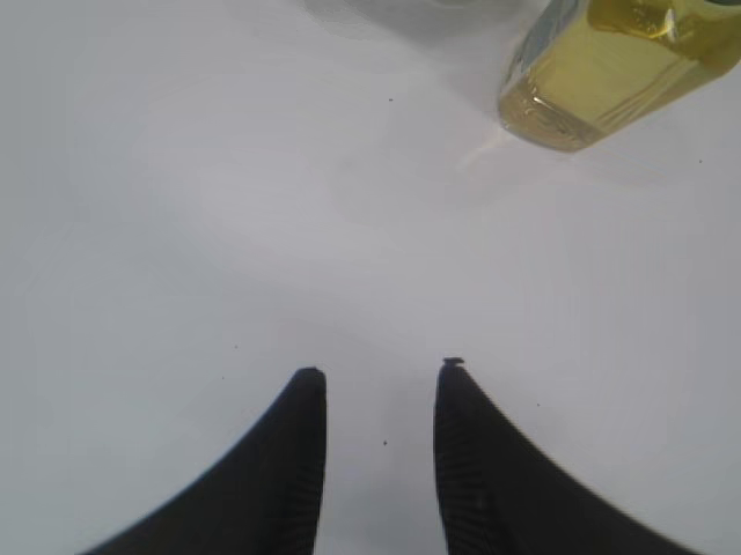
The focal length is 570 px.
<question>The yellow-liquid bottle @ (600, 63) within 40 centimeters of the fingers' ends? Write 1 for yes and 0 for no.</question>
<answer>1</answer>
